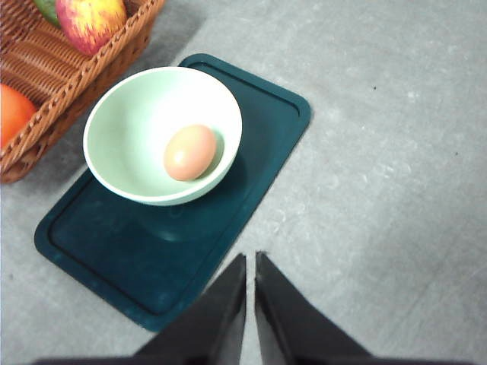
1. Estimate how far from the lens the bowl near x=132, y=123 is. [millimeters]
approx. 334 millimeters
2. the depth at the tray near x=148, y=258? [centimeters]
approx. 30.7 centimeters
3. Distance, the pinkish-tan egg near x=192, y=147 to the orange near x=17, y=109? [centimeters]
approx. 16.7 centimeters
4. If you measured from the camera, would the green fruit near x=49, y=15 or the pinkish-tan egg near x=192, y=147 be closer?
the pinkish-tan egg
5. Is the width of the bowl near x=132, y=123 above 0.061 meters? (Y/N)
Y
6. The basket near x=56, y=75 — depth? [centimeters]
approx. 39.0 centimeters
